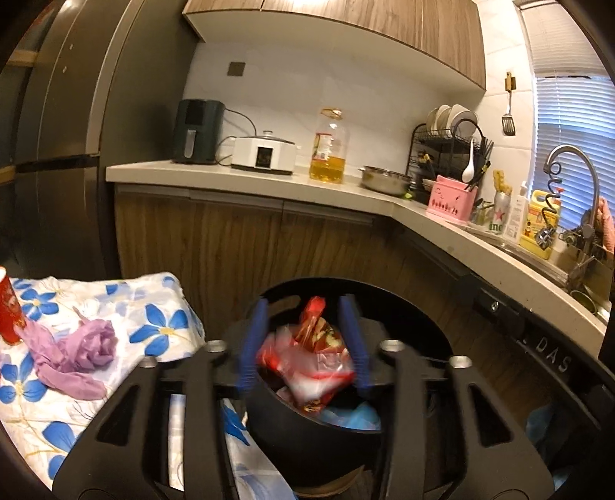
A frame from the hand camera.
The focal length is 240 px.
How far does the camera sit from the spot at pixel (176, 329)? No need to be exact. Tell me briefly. About 26 cm.
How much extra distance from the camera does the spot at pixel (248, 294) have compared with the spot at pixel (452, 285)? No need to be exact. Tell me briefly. The gap is 36 cm.
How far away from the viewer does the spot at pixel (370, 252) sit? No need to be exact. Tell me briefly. About 77 cm.
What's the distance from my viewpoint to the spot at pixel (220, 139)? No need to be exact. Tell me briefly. Depth: 107 cm.
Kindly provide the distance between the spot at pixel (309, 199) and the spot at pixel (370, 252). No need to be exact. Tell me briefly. Around 28 cm.
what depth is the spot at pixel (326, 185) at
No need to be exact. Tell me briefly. Depth: 77 cm.
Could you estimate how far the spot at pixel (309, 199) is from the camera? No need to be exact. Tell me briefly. The spot at pixel (309, 199) sits about 68 cm away.
